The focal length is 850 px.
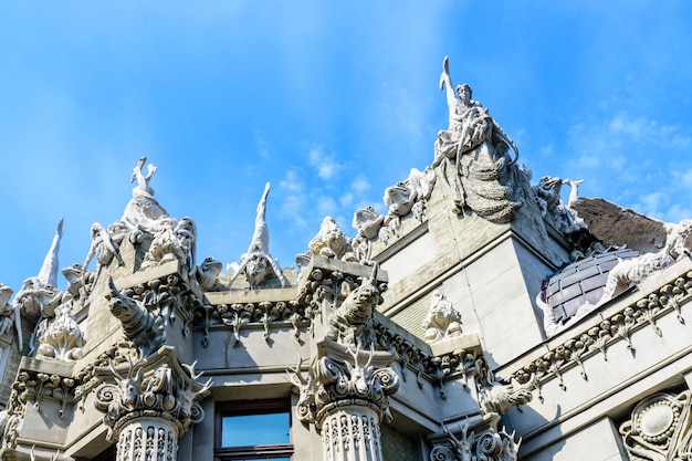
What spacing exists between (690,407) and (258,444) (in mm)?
7859

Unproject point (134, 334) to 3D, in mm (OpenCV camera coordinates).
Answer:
(-3598, 1766, 14406)

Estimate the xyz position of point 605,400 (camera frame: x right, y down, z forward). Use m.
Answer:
(5.12, 3.36, 16.75)

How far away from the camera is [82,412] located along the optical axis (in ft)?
51.0

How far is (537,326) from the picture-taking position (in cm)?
2069

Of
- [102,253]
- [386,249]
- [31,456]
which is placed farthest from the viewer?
[386,249]

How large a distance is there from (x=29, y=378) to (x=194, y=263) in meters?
3.87

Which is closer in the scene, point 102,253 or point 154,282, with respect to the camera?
point 154,282

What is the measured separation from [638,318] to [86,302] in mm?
14857

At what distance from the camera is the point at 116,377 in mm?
14039

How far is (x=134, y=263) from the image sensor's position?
67.6 ft

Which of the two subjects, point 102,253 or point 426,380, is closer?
point 426,380

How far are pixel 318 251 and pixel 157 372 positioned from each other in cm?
456

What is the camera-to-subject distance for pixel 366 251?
2784cm

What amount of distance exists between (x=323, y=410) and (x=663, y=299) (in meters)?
7.57

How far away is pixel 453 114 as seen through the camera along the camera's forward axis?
28.0 meters

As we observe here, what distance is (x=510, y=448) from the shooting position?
1584 cm

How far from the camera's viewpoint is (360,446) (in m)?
13.3

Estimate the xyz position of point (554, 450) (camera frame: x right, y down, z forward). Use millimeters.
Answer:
(4167, 4399, 16953)

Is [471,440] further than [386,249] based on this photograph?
No

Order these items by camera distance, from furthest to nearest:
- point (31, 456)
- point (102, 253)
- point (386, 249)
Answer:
point (386, 249) → point (102, 253) → point (31, 456)

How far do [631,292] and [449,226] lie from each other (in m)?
8.65

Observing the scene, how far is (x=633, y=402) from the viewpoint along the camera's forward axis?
16.5 meters
